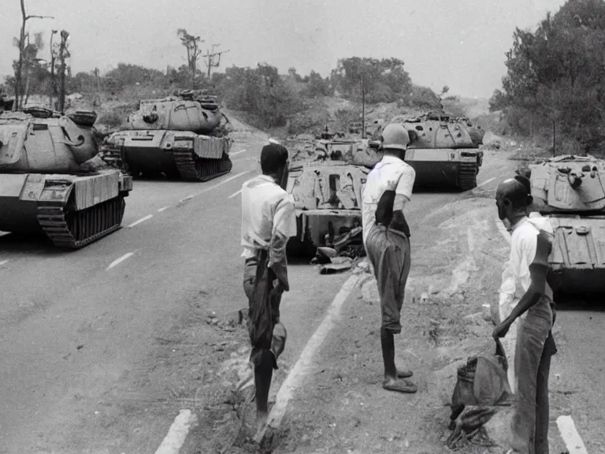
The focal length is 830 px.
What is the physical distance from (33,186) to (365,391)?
9232 millimetres

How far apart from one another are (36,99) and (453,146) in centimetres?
3385

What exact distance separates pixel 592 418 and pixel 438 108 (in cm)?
3887

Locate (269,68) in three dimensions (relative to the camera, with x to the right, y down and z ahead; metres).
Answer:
(-2.20, -10.67, 56.01)

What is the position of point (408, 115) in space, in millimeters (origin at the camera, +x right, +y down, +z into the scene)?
(3682, -3874, 28591)

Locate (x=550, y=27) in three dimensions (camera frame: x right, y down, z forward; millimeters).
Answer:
(11585, -9309, 38178)

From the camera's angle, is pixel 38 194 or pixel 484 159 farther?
pixel 484 159

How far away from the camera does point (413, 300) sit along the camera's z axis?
10.1m

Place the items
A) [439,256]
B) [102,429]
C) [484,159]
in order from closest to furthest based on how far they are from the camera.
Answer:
[102,429] < [439,256] < [484,159]

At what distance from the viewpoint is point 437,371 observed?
290 inches

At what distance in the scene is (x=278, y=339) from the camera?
600 centimetres

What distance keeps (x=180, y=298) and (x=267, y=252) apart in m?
4.89

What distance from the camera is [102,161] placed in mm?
26044

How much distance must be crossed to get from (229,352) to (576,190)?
6.23m

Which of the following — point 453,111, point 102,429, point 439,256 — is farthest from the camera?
point 453,111

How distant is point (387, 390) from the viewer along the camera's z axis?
268 inches

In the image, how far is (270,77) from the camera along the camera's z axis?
55289 mm

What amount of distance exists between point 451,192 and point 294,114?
29.8 metres

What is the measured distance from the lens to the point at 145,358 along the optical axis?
811 cm

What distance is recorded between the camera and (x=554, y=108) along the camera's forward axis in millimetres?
34809

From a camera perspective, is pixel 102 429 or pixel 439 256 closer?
pixel 102 429

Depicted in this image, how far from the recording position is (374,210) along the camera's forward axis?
6819 mm

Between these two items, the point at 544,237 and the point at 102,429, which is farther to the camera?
the point at 102,429
